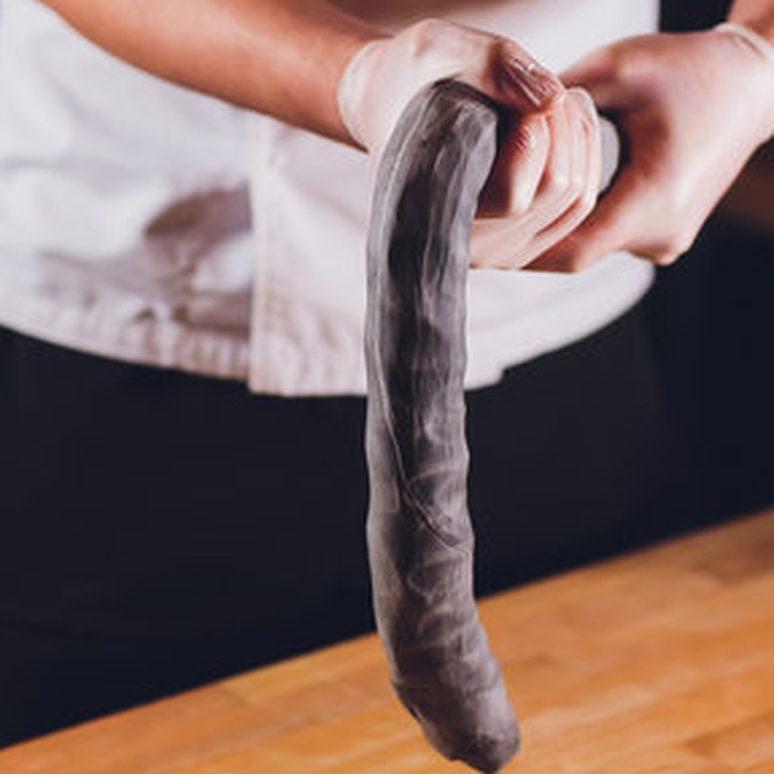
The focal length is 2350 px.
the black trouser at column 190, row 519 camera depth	4.7 feet.
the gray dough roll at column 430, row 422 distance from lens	3.4 feet.
